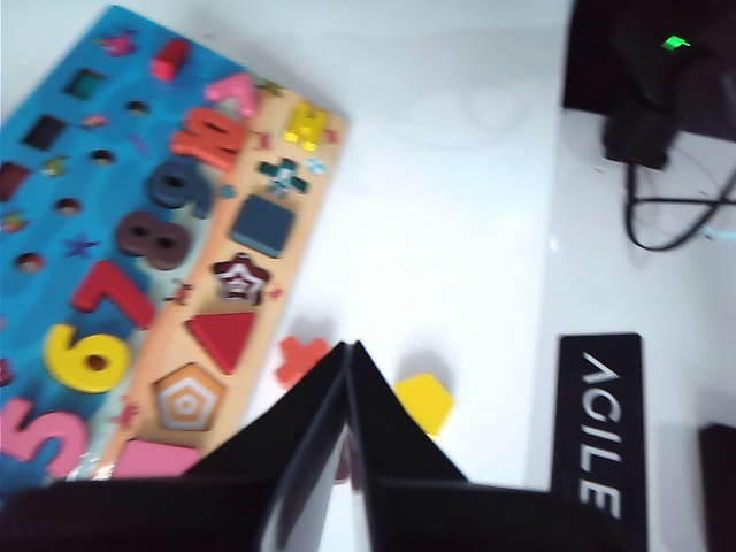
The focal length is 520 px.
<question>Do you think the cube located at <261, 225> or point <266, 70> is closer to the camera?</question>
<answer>Going with the cube located at <261, 225>.</answer>
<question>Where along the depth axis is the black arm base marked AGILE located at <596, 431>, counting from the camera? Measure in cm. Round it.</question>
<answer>Somewhere near 47 cm.</answer>
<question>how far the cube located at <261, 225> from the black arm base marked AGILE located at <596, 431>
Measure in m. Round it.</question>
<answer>0.35 m or so.</answer>
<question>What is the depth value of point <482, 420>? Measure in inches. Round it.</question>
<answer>16 in from the camera.</answer>
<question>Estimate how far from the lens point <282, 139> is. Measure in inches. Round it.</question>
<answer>Around 20 in.</answer>
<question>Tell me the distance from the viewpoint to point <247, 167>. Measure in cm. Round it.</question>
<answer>The depth is 48 cm.</answer>
